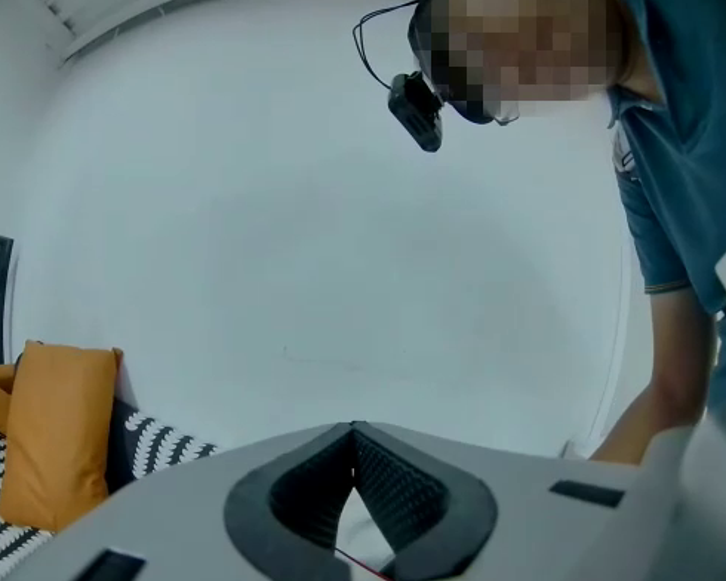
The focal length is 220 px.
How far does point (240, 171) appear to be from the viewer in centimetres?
47.7

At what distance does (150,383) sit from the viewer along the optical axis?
1.334ft

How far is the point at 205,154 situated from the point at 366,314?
0.599 m

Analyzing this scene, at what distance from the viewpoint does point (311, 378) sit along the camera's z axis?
451 millimetres

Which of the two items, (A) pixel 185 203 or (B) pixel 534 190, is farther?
(B) pixel 534 190

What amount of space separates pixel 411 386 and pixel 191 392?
20.64 inches

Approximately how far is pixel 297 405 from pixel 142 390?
1.451ft

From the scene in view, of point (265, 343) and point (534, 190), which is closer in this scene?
point (265, 343)

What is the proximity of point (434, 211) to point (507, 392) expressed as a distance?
1.573ft

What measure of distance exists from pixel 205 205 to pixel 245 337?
1.128 ft

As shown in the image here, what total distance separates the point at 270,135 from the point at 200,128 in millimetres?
237

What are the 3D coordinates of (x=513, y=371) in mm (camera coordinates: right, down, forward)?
(382, 196, 490)

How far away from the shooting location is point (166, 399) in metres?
0.407

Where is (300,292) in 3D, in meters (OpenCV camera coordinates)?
(-0.134, 0.004, 0.465)

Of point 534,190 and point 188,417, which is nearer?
point 188,417

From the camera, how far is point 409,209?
49.8 centimetres

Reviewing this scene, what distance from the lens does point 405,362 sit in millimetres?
470

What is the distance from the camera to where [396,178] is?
1.648 ft

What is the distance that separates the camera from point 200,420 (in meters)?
0.413

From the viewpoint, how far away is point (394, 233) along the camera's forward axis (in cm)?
49.1

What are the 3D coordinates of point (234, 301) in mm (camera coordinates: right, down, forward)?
(-285, 22, 452)
